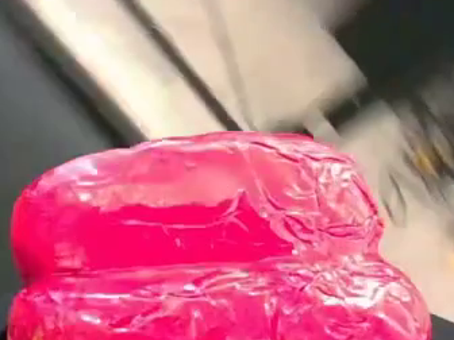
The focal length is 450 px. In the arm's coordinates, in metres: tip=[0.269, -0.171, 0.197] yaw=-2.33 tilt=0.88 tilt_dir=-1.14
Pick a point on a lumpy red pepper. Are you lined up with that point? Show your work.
Lumpy red pepper: at (216, 315)
Spot straight below the gripper: (207, 309)
Error right in the picture ≈ -0.019 m (measured in the arm's xy plane; from this camera angle, the point appears right of the landing spot)
Error up in the picture ≈ -0.012 m
Picture right, in the arm's axes = (cos(yaw), sin(yaw)) = (cos(-2.33), sin(-2.33)) = (-0.688, -0.725)
Picture up, in the arm's axes = (-sin(yaw), cos(yaw)) = (0.725, -0.688)
Move = error right * picture right + error up * picture up = -0.019 * (-0.688, -0.725) + (-0.012) * (0.725, -0.688) = (0.004, 0.022) m
New position = tip + move = (0.269, -0.171) + (0.004, 0.022) = (0.273, -0.149) m
Distance to move = sqrt(0.004^2 + 0.022^2) = 0.022 m
Lined up (within 0.02 m)? 0.022 >= 0.02, so no
